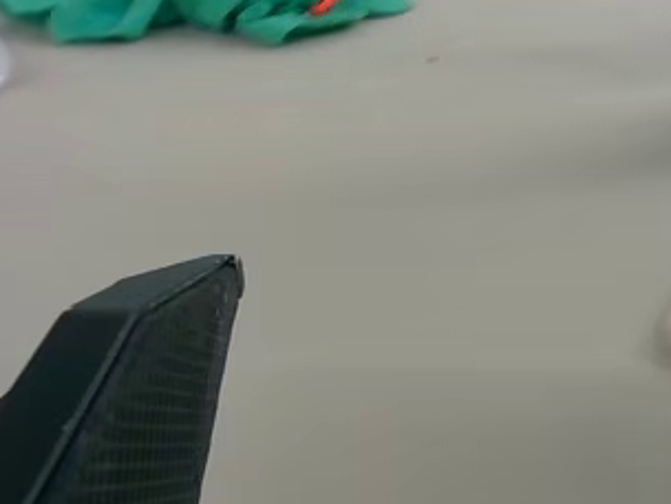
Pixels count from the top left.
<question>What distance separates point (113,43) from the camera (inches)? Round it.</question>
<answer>Approximately 26 inches.</answer>
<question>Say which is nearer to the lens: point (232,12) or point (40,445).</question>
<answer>Point (40,445) is closest.</answer>
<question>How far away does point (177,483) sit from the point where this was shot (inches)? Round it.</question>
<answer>Roughly 3 inches.</answer>
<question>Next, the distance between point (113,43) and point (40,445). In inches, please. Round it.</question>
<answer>About 25 inches apart.</answer>
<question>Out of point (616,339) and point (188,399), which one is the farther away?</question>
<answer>I'd go with point (616,339).</answer>
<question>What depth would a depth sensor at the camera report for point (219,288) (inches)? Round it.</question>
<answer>I'd estimate 4 inches.</answer>
